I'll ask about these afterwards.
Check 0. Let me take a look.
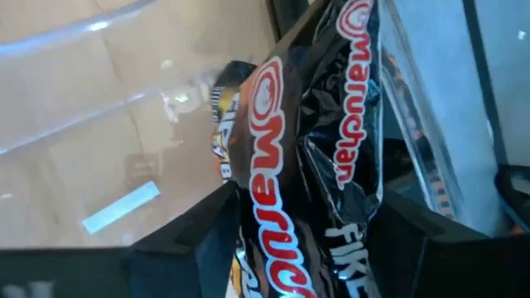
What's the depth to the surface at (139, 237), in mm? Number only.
155

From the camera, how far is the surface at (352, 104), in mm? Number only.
69

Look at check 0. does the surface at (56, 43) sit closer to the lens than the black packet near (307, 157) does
No

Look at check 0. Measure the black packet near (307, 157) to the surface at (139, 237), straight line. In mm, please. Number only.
128

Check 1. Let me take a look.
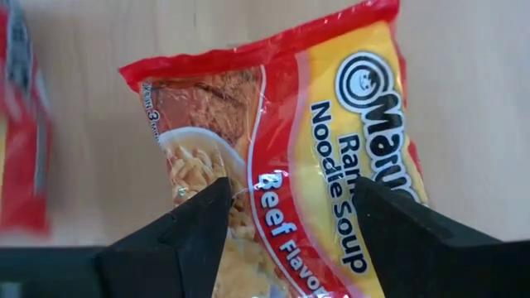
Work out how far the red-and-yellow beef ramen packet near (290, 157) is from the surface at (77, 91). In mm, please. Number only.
103

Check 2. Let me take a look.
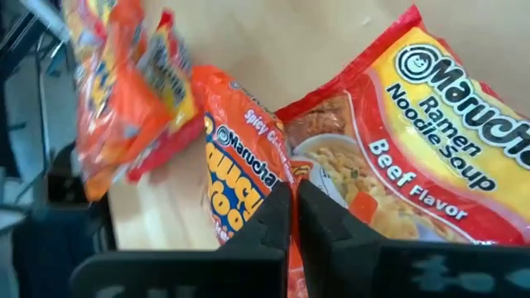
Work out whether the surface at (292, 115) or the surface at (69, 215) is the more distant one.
surface at (69, 215)

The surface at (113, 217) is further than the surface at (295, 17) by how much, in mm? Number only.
53

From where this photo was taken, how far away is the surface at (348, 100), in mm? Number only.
160

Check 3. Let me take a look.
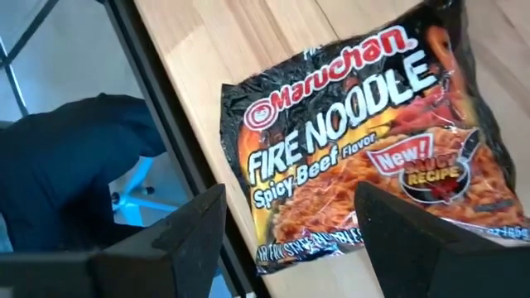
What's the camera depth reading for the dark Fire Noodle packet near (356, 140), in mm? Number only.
121

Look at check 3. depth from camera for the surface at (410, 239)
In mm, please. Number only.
71

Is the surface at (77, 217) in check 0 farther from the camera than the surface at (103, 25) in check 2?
No

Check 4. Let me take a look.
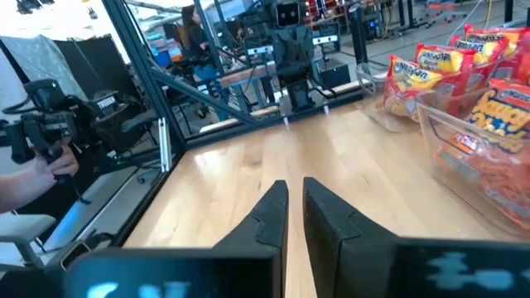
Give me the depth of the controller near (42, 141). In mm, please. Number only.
446

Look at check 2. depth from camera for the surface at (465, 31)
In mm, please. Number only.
165

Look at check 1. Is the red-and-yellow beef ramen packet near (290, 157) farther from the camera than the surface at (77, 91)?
No

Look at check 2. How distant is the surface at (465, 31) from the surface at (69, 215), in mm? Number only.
368

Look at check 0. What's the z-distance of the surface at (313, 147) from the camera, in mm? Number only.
70

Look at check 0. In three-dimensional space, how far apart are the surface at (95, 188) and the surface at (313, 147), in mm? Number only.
135

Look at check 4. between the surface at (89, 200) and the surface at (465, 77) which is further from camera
surface at (89, 200)

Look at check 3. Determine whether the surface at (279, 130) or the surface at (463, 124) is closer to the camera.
surface at (463, 124)

